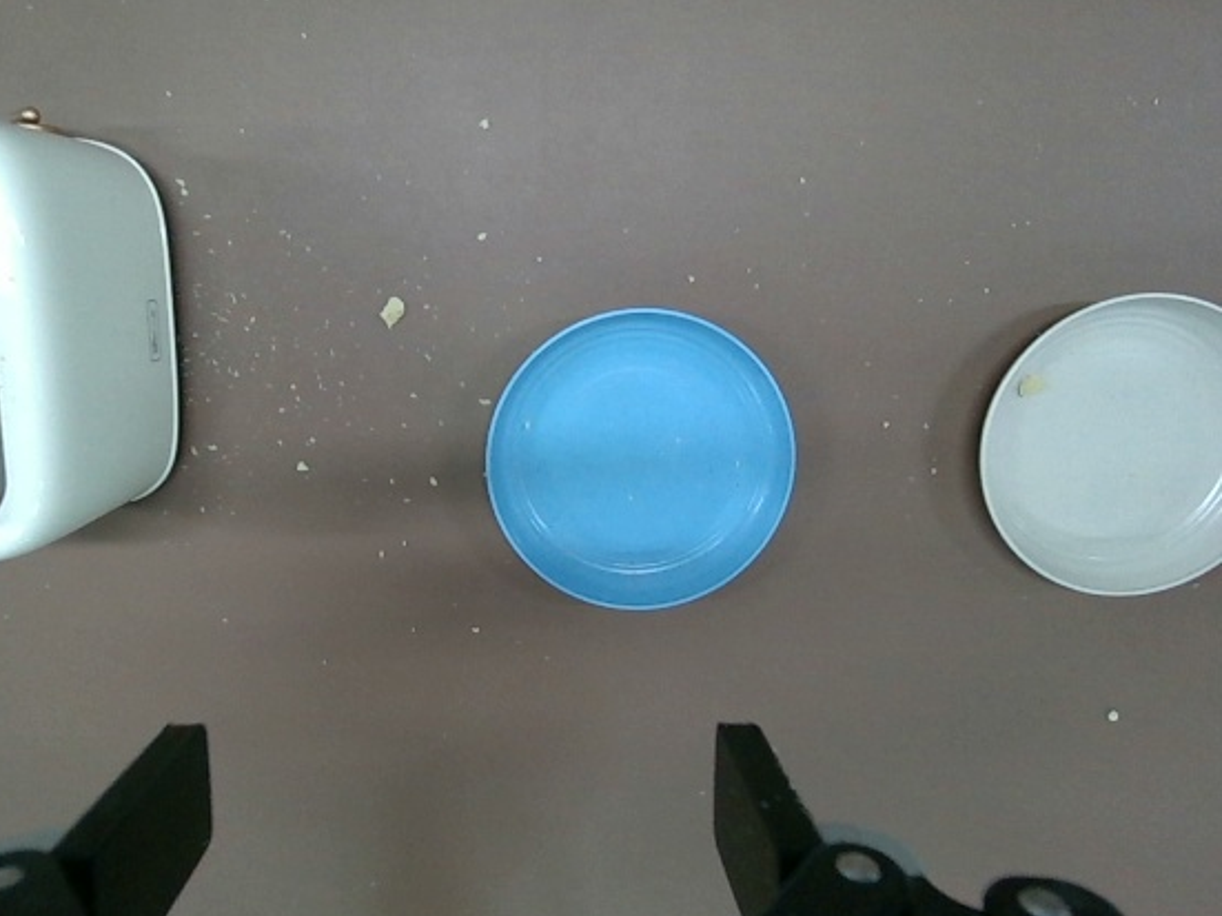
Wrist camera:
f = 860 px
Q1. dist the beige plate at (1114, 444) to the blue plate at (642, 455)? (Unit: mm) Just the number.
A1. 307

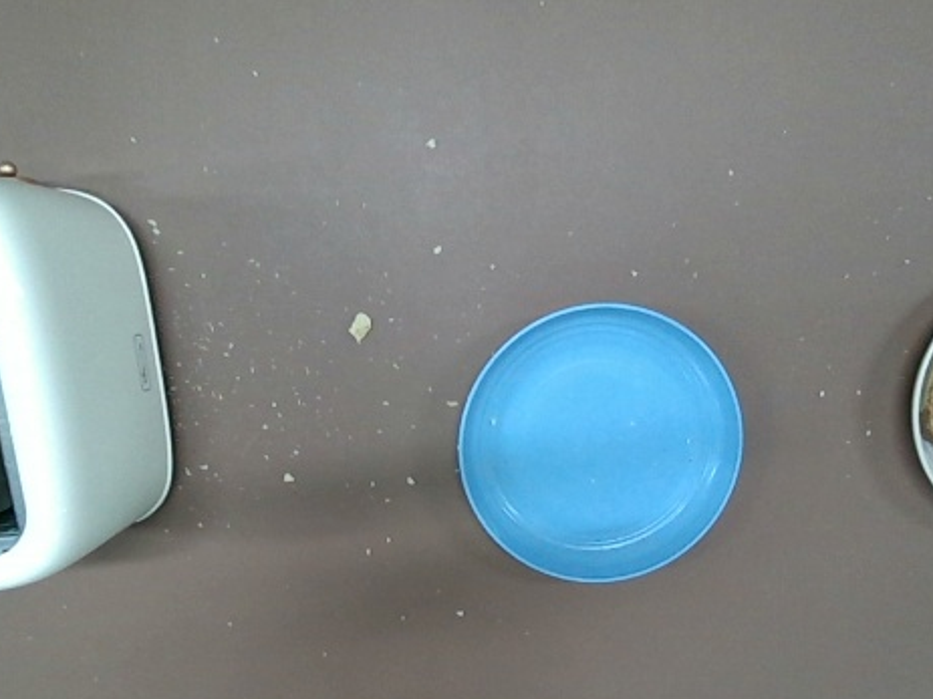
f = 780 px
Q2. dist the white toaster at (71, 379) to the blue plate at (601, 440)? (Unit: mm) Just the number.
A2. 344

